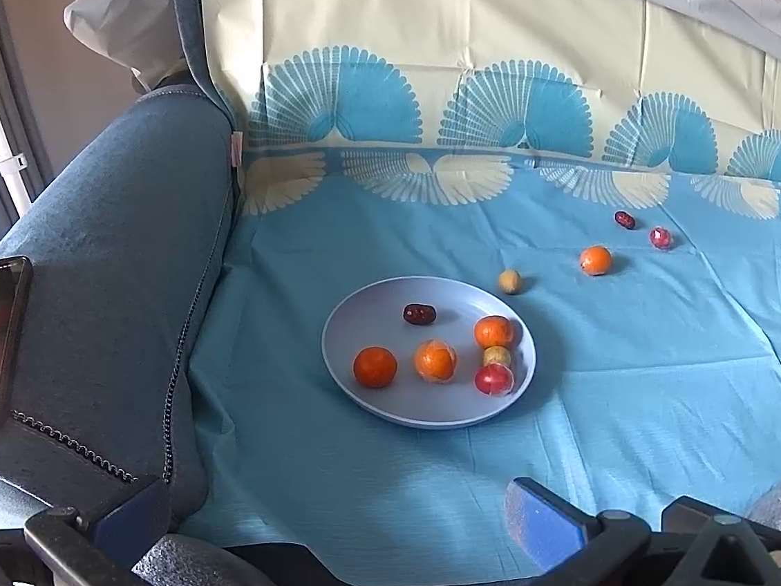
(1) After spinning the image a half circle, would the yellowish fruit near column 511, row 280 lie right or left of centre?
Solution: left
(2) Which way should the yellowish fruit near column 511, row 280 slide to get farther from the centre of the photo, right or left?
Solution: right
